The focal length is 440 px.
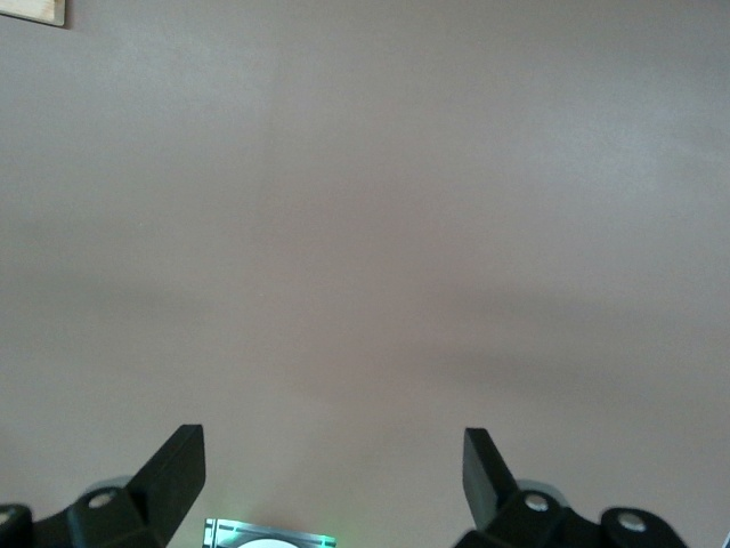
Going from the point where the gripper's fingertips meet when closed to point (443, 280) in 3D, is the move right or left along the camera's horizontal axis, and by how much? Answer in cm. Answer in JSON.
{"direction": "right", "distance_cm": 10.6}

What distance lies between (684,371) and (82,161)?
816 mm

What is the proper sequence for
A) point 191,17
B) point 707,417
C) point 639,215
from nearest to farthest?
point 191,17, point 639,215, point 707,417

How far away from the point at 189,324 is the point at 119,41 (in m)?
0.341

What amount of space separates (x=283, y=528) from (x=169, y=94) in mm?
613

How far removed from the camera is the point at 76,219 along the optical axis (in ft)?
1.777

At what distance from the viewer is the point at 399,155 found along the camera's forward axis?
0.522 metres

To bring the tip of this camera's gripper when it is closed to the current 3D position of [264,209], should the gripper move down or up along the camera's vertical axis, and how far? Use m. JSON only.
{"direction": "up", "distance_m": 0.140}

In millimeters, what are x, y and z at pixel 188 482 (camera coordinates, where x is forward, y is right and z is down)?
(137, -56, 65)

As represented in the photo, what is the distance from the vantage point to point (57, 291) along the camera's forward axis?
564 millimetres

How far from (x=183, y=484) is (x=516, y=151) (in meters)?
0.497

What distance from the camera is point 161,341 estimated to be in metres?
0.581

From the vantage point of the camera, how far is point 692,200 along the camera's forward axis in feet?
1.748

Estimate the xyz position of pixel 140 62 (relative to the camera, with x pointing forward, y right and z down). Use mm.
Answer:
(498, -258, -243)

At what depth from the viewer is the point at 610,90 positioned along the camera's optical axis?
503 millimetres

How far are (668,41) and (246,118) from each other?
1.591ft

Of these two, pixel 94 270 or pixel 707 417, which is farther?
pixel 707 417

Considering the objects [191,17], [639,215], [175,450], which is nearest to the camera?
[175,450]

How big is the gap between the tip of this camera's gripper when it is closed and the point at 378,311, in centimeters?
40.6

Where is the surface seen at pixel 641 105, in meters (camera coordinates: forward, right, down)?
(0.507, 0.317, -0.197)

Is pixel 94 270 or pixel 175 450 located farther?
pixel 94 270

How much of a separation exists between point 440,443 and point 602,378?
0.776 ft

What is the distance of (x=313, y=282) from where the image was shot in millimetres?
560

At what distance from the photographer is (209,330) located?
0.576 metres

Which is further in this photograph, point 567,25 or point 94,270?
point 94,270

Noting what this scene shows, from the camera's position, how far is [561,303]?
56.5 centimetres

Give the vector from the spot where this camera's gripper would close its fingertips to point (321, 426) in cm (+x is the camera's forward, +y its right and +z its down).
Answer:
(44.6, -5.4, 14.9)
